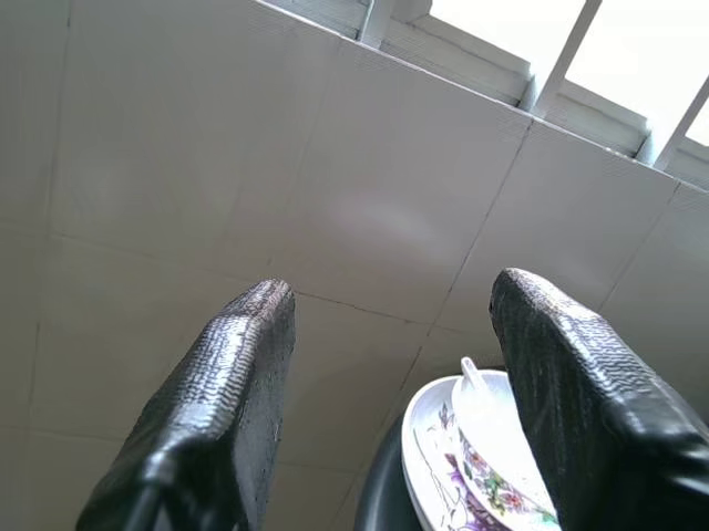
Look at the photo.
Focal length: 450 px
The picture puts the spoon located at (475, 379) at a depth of 353 mm.
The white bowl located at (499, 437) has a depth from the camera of 334 mm.
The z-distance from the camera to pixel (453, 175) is 435 mm.
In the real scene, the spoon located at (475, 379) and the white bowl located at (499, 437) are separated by 44 mm, point to point.
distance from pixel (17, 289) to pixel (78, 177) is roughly 131 mm
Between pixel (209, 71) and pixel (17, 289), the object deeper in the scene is pixel (17, 289).
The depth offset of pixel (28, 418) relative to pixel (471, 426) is 169 mm.
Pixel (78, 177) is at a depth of 380 mm.
